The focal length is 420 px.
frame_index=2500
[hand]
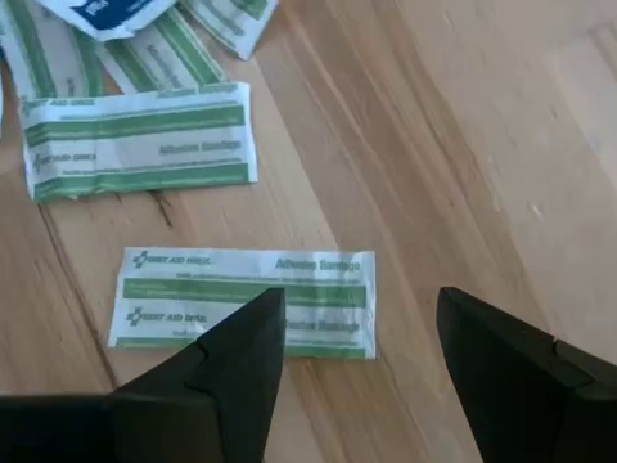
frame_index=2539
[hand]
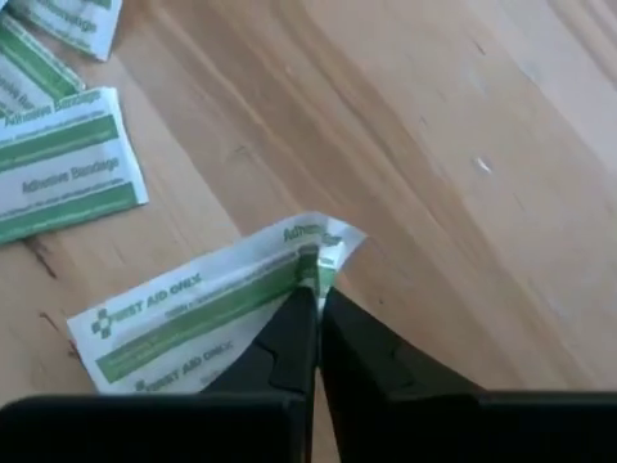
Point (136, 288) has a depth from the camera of 104 millimetres.
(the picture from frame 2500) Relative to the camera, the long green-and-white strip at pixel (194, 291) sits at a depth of 143 millimetres.
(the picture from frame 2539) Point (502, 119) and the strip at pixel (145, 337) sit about 106 millimetres from each other.
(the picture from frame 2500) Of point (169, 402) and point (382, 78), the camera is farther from point (382, 78).
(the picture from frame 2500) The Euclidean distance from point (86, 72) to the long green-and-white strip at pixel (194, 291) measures 89 millimetres.
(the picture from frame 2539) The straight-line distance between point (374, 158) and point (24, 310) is 100 millimetres.
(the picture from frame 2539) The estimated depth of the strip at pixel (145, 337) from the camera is 104 millimetres.
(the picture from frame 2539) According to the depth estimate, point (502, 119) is 107 millimetres from the camera.
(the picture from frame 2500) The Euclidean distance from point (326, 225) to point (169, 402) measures 97 millimetres.
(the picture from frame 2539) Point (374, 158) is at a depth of 106 millimetres.
